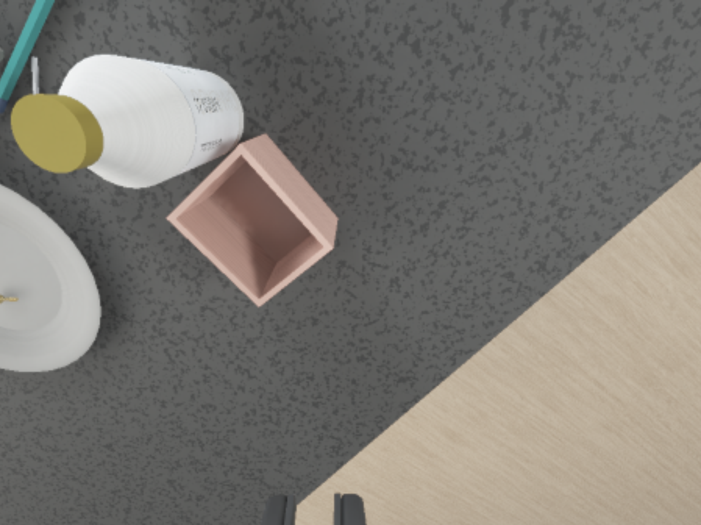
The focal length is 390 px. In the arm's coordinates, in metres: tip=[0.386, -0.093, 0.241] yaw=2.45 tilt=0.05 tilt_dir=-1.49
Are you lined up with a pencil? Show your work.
Pencil: pixel (21, 55)
Spot straight below the gripper: (345, 211)
Error right in the image ≈ -0.247 m
Error up in the image ≈ 0.129 m
Image right, in the arm's axes = (cos(yaw), sin(yaw)) = (cos(2.45), sin(2.45)) = (-0.770, 0.638)
Image up, in the arm's axes = (-sin(yaw), cos(yaw)) = (-0.638, -0.770)
Move = error right * image right + error up * image up = -0.247 * (-0.770, 0.638) + 0.129 * (-0.638, -0.770) = (0.108, -0.257) m
Target = tip + move = (0.386, -0.093) + (0.108, -0.257) = (0.494, -0.350) m
Distance to move = sqrt(0.108^2 + (-0.257)^2) = 0.279 m
Lined up (within 0.02 m)? 0.279 >= 0.02, so no
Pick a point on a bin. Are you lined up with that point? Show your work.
Bin: pixel (258, 219)
Spot straight below the gripper: (345, 211)
Error right in the image ≈ -0.080 m
Error up in the image ≈ -0.005 m
Image right, in the arm's axes = (cos(yaw), sin(yaw)) = (cos(2.45), sin(2.45)) = (-0.770, 0.638)
Image up, in the arm's axes = (-sin(yaw), cos(yaw)) = (-0.638, -0.770)
Move = error right * image right + error up * image up = -0.080 * (-0.770, 0.638) + (-0.005) * (-0.638, -0.770) = (0.065, -0.047) m
Target = tip + move = (0.386, -0.093) + (0.065, -0.047) = (0.451, -0.140) m
Distance to move = sqrt(0.065^2 + (-0.047)^2) = 0.080 m
Lined up (within 0.02 m)? 0.080 >= 0.02, so no
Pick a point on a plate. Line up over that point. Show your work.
Plate: pixel (11, 264)
Spot straight below the gripper: (345, 211)
Error right in the image ≈ -0.336 m
Error up in the image ≈ -0.046 m
Image right, in the arm's axes = (cos(yaw), sin(yaw)) = (cos(2.45), sin(2.45)) = (-0.770, 0.638)
Image up, in the arm's axes = (-sin(yaw), cos(yaw)) = (-0.638, -0.770)
Move = error right * image right + error up * image up = -0.336 * (-0.770, 0.638) + (-0.046) * (-0.638, -0.770) = (0.288, -0.179) m
Target = tip + move = (0.386, -0.093) + (0.288, -0.179) = (0.674, -0.272) m
Distance to move = sqrt(0.288^2 + (-0.179)^2) = 0.339 m
Lined up already (within 0.02 m)? 0.339 >= 0.02, so no
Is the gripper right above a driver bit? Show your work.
Driver bit: pixel (35, 75)
Spot straight below the gripper: (345, 211)
Error right in the image ≈ -0.245 m
Error up in the image ≈ 0.116 m
Image right, in the arm's axes = (cos(yaw), sin(yaw)) = (cos(2.45), sin(2.45)) = (-0.770, 0.638)
Image up, in the arm's axes = (-sin(yaw), cos(yaw)) = (-0.638, -0.770)
Move = error right * image right + error up * image up = -0.245 * (-0.770, 0.638) + 0.116 * (-0.638, -0.770) = (0.115, -0.246) m
Target = tip + move = (0.386, -0.093) + (0.115, -0.246) = (0.501, -0.339) m
Distance to move = sqrt(0.115^2 + (-0.246)^2) = 0.272 m
Lined up (within 0.02 m)? 0.272 >= 0.02, so no
